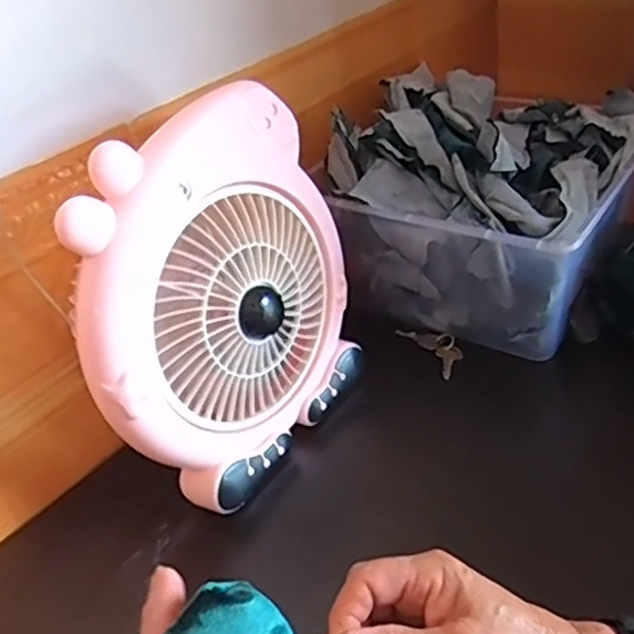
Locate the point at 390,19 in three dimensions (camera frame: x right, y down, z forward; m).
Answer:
(0.087, -0.349, 0.793)

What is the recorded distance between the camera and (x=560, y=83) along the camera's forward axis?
1.046 m

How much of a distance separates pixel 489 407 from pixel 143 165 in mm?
371

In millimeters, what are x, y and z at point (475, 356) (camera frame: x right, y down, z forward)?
(154, 38, 642)

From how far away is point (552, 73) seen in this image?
1.038 m

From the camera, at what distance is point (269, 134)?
1.710ft

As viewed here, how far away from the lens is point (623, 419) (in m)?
0.581

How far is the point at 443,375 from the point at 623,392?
16.4 cm

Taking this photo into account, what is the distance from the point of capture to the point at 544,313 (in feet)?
1.894

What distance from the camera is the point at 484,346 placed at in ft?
2.136

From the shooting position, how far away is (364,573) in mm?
340

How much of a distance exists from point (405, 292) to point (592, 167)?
21.6 cm

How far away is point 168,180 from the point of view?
17.74 inches

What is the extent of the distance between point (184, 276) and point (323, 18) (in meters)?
0.392

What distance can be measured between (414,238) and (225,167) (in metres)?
0.199

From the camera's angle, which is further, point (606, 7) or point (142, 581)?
point (606, 7)

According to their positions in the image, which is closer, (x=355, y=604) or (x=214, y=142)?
(x=355, y=604)

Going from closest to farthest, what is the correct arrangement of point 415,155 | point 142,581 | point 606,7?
1. point 142,581
2. point 415,155
3. point 606,7

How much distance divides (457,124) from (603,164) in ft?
0.482

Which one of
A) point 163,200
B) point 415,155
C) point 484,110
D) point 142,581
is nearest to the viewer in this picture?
point 163,200

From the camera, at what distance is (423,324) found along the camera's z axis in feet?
2.247

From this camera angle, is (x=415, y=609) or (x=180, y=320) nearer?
(x=415, y=609)

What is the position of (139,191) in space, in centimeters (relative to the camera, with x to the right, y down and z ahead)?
(-11.2, -8.0, 44.6)
